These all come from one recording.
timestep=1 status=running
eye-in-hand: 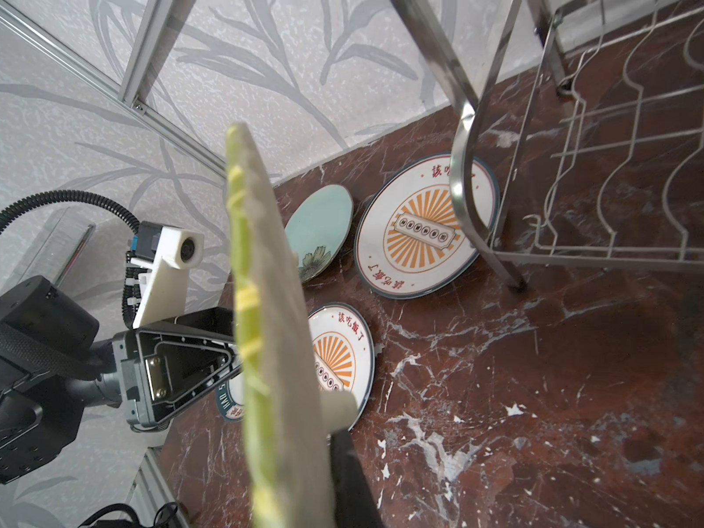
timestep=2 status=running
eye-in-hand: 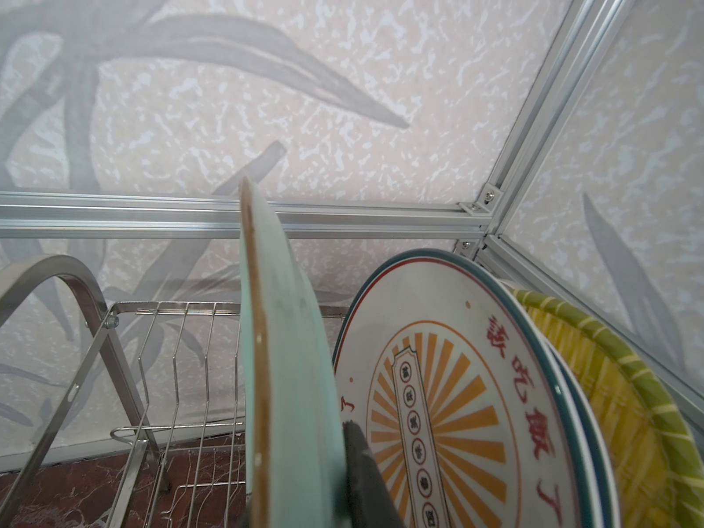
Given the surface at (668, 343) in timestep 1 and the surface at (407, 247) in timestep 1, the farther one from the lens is the surface at (407, 247) in timestep 1.
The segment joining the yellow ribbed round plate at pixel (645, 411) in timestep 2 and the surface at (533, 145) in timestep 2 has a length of 27 cm.
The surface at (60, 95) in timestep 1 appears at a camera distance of 60 cm.
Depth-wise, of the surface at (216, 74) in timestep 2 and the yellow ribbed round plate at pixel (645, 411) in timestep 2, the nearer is the yellow ribbed round plate at pixel (645, 411) in timestep 2.
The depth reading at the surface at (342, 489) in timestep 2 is 7 cm.
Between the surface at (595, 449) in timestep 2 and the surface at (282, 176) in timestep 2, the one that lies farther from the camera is the surface at (282, 176) in timestep 2.
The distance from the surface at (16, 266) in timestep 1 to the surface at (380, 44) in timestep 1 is 81 cm.
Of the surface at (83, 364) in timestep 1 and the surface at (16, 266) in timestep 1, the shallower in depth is the surface at (83, 364) in timestep 1.
